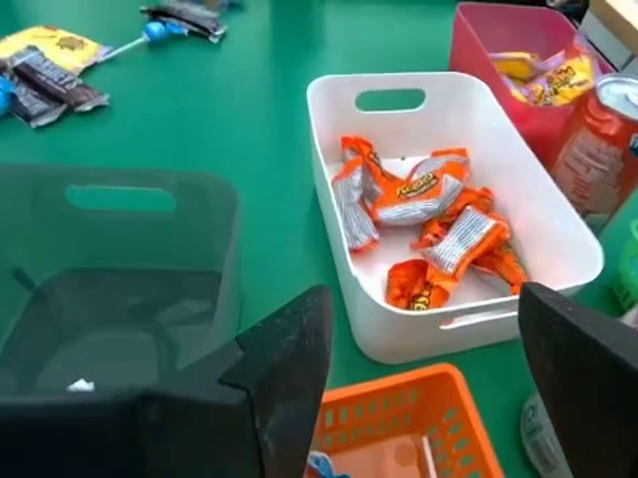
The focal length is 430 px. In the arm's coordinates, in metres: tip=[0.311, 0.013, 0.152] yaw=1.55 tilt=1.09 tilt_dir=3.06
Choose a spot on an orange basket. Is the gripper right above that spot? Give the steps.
Orange basket: at (400, 426)
Where the gripper would land: (367, 465)
Offset right in the picture: about 0.016 m
Offset up in the picture: about 0.017 m
Picture right, in the arm's axes = (cos(yaw), sin(yaw)) = (cos(1.55), sin(1.55)) = (0.021, 1.000)
Picture up, in the arm's axes = (-sin(yaw), cos(yaw)) = (-1.000, 0.021)
Move = offset right * picture right + offset up * picture up = 0.016 * (0.021, 1.000) + 0.017 * (-1.000, 0.021) = (-0.017, 0.016) m
Target = tip + move = (0.311, 0.013) + (-0.017, 0.016) = (0.294, 0.029) m
Length of the move = sqrt((-0.017)^2 + 0.016^2) = 0.023 m
Lined up (within 0.02 m)? 0.023 >= 0.02, so no
